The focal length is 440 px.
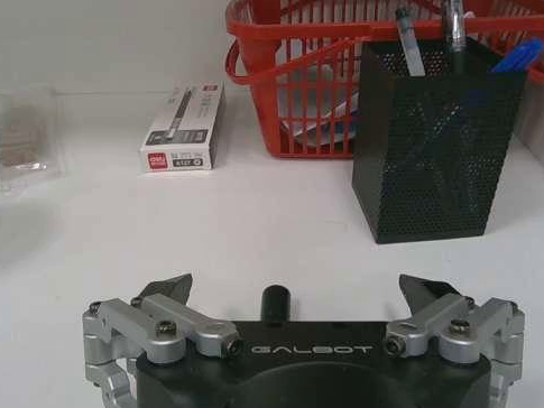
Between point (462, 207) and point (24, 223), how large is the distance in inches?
11.80

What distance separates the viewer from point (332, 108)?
33.3cm

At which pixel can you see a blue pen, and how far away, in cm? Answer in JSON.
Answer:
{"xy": [516, 57], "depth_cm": 21.8}

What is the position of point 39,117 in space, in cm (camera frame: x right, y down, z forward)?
(-23.8, -8.9, 44.5)

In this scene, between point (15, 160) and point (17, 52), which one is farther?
point (17, 52)

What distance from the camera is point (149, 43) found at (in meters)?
0.48

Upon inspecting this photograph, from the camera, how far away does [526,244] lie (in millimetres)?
275

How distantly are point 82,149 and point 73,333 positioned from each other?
220mm

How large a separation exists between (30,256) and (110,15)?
0.992 feet

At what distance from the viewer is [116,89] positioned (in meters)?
0.52

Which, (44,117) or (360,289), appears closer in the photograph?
(360,289)

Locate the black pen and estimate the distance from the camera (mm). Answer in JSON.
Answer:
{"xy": [277, 300], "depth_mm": 229}

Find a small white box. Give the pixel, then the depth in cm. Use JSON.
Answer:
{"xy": [182, 127], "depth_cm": 38.4}

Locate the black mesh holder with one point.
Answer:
(438, 140)

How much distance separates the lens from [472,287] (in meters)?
0.25

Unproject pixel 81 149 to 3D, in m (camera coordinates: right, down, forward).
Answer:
(-0.177, -0.051, 0.407)

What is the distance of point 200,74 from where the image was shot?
0.50 m

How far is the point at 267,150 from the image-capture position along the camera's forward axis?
388 millimetres

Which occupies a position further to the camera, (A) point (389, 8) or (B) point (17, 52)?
(B) point (17, 52)

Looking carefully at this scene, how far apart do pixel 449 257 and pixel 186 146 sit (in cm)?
21.3

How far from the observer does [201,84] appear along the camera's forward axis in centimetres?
46.9
